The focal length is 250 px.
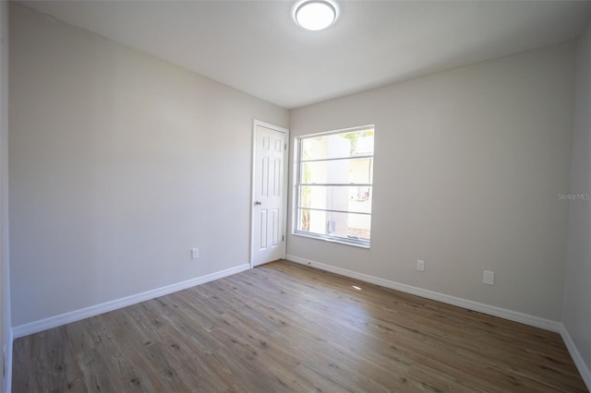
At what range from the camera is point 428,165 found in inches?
112

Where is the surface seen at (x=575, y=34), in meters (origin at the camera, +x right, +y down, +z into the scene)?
(2.36, -1.36, 2.07)

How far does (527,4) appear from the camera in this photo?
5.79 ft

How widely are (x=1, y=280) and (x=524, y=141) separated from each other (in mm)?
4039

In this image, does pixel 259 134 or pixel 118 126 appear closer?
pixel 118 126

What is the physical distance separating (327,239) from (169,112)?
106 inches

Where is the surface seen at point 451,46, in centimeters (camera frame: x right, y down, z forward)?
(144, -139, 228)

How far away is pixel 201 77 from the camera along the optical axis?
3.02 m

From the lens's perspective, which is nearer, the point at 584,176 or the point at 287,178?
the point at 584,176

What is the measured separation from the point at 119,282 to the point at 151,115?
5.73 feet

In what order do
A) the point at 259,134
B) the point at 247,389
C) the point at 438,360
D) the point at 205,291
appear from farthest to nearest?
1. the point at 259,134
2. the point at 205,291
3. the point at 438,360
4. the point at 247,389

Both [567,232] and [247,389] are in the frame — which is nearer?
[247,389]

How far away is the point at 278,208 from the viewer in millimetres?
4145

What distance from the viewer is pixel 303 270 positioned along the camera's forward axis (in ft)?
12.1

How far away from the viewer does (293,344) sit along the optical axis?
1949 mm

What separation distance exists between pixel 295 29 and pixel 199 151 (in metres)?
1.75

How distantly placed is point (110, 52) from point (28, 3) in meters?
0.55

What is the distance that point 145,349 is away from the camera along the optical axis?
186cm

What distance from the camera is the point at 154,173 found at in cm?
267

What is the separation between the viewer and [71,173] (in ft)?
7.07

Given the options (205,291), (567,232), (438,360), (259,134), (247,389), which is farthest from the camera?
(259,134)

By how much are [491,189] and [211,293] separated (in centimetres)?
319

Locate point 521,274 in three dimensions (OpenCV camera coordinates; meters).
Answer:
(2.14, 0.74, 2.33)
